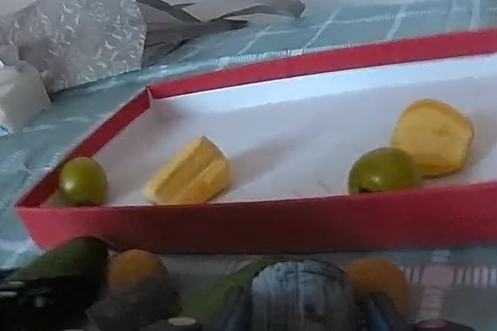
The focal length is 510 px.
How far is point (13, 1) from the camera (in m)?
1.01
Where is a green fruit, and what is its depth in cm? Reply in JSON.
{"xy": [387, 168], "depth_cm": 22.8}
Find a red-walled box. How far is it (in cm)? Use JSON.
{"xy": [293, 122], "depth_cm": 36.0}
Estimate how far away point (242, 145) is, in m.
0.35
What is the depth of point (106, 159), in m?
0.37
